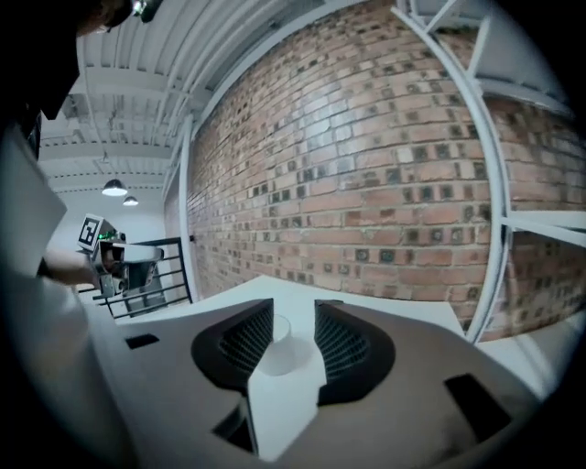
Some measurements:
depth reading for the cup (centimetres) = 19.1
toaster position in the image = toaster not visible
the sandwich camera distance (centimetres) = not in this picture
